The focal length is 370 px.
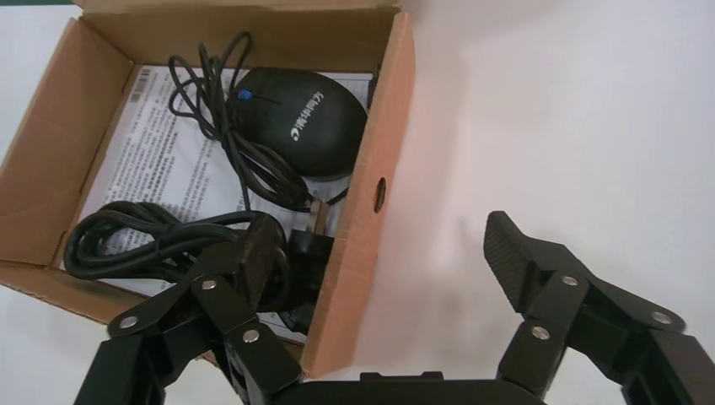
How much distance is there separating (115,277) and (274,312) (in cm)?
10.8

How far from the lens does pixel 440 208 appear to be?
0.202 metres

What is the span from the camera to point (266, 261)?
140mm

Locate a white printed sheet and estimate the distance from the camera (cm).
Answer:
(151, 127), 27.5 cm

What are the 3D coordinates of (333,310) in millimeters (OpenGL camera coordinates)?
(-11, -43, -154)

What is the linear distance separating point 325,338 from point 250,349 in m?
0.075

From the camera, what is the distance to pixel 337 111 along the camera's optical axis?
0.659ft

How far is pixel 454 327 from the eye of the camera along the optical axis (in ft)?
0.614

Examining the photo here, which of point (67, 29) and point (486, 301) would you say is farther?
point (67, 29)

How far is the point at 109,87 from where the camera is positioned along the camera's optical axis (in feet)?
0.923

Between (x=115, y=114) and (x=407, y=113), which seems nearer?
(x=407, y=113)

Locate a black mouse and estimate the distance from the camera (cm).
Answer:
[308,122], 19.9 cm

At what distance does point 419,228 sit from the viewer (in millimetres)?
203

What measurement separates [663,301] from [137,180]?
0.322 m

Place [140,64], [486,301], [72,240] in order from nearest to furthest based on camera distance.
[486,301] → [72,240] → [140,64]

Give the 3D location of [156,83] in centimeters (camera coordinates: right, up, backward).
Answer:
(-15.9, 9.6, -28.5)

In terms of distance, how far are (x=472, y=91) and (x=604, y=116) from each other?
0.069 meters

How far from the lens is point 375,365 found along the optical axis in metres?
0.193

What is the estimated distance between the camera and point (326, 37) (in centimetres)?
21.7
